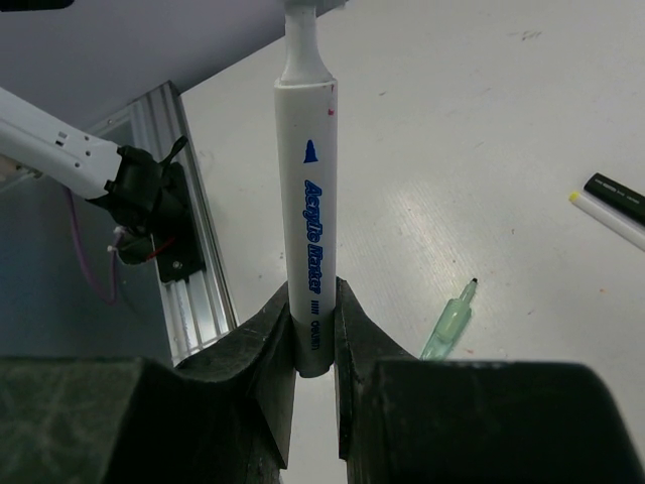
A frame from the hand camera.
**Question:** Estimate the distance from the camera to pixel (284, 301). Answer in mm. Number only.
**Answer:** 118

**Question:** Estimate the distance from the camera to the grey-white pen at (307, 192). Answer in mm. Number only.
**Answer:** 90

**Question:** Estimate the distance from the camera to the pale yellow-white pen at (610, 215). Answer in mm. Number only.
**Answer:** 429

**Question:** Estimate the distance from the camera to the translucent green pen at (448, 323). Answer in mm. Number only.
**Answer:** 433

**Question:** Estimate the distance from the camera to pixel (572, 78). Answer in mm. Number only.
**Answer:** 506

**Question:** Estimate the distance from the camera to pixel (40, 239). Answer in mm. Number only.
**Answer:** 688

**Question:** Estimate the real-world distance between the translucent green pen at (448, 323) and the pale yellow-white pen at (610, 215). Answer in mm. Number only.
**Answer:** 213

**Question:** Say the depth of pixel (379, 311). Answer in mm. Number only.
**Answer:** 472

